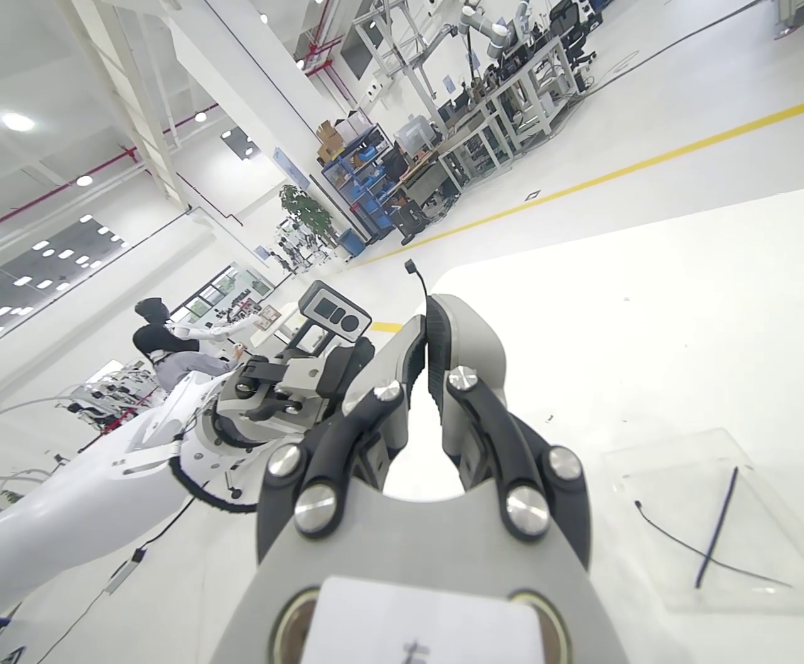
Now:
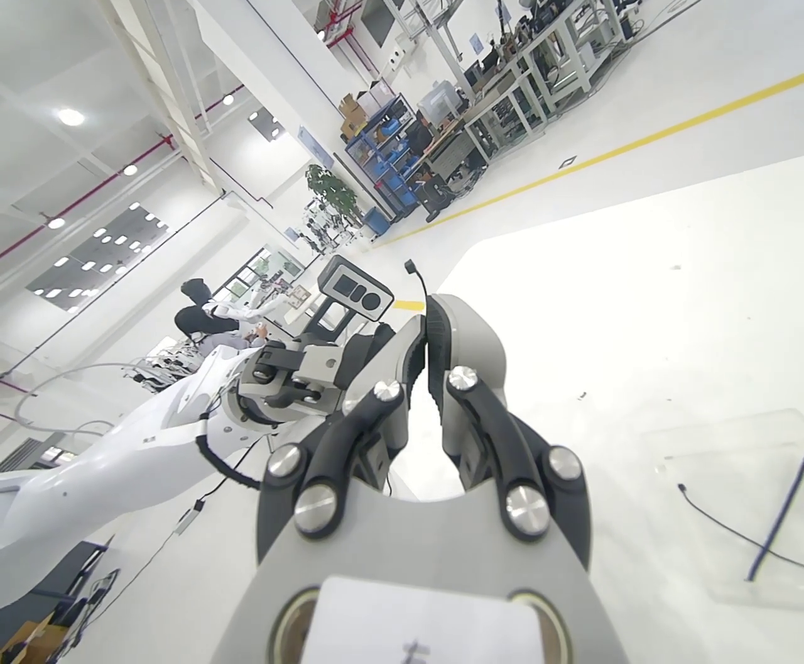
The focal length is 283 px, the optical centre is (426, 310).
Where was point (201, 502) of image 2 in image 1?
[141, 551]
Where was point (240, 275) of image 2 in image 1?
[202, 294]
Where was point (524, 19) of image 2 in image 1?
[491, 67]
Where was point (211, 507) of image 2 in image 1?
[151, 557]
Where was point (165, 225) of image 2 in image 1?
[120, 239]
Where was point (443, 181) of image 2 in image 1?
[418, 206]
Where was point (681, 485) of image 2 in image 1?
[637, 502]
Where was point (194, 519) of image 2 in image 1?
[131, 572]
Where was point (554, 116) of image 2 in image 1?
[519, 154]
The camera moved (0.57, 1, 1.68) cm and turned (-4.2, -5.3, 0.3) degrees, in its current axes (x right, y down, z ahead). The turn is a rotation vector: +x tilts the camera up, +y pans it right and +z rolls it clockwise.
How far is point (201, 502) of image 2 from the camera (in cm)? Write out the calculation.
In image 1: (141, 551)
Lens distortion: small
Without the rotation = (141, 551) rotated by (4.2, 5.3, -0.3) degrees = (203, 502)
Parallax in x = 203 - 201 = 2 px, too small to triangulate
Depth ≈ 257.5 cm
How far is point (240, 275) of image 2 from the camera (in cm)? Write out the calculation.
In image 1: (202, 294)
Lens distortion: small
Without the rotation = (202, 294) rotated by (4.2, 5.3, -0.3) degrees = (240, 276)
Parallax in y = 276 - 275 = 1 px, too small to triangulate
Depth ≈ 591.1 cm
